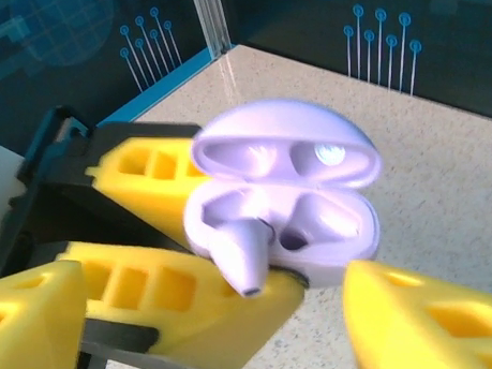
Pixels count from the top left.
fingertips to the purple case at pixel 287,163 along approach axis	24 mm.
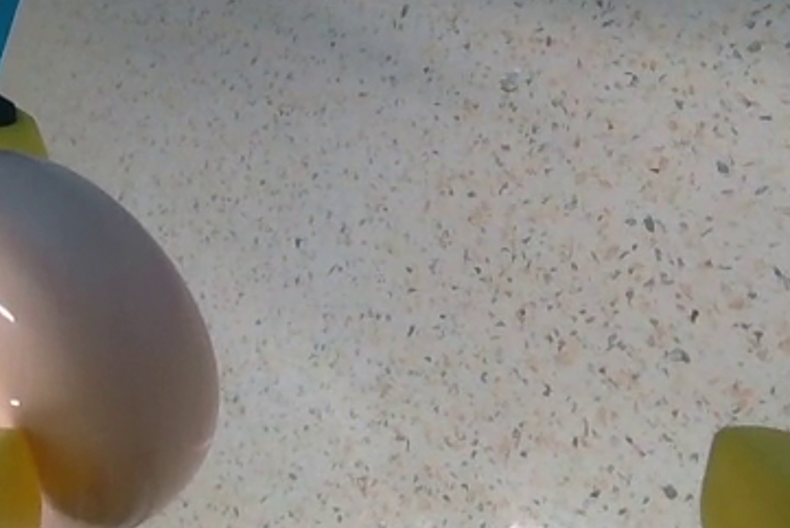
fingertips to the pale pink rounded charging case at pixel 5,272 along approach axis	5 mm.
